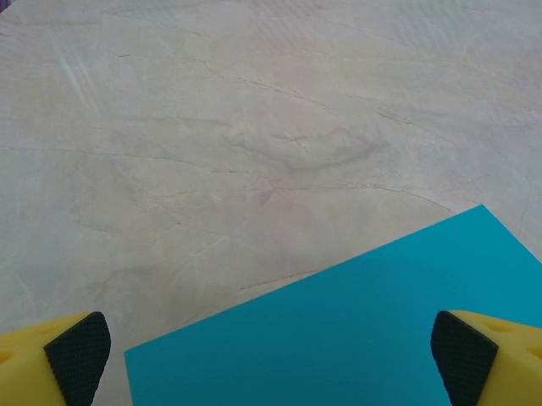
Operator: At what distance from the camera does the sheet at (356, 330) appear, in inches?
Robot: roughly 5.5 inches
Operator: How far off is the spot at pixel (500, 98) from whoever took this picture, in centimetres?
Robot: roughly 23.3 centimetres
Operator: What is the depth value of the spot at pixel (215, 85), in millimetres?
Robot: roughly 238 millimetres
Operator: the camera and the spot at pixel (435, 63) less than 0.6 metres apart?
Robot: yes
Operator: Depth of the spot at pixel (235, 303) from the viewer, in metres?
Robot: roughly 0.146 metres
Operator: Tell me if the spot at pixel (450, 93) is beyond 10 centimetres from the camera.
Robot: yes
